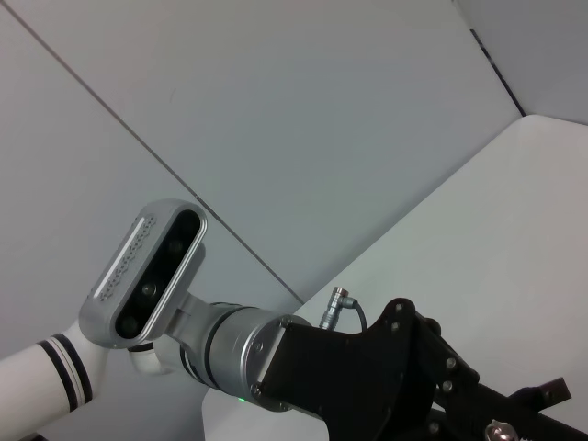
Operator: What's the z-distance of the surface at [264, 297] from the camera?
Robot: Around 77.6 cm
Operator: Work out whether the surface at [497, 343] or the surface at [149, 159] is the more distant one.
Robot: The surface at [149, 159]
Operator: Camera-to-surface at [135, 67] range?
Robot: Around 64.2 cm
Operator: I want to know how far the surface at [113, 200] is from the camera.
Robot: Around 68.4 cm
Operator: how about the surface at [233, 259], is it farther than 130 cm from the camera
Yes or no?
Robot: No
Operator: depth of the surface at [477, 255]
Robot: Around 61.9 cm
